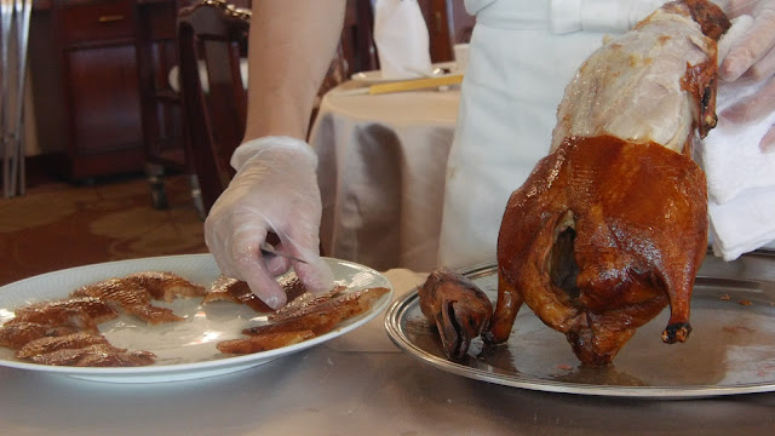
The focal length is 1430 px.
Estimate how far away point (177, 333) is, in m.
1.32
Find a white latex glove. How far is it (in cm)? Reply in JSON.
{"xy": [265, 211], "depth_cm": 140.9}
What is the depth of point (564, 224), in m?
1.20
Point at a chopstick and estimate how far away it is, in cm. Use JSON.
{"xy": [405, 85], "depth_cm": 249.8}
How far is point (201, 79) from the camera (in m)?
2.52
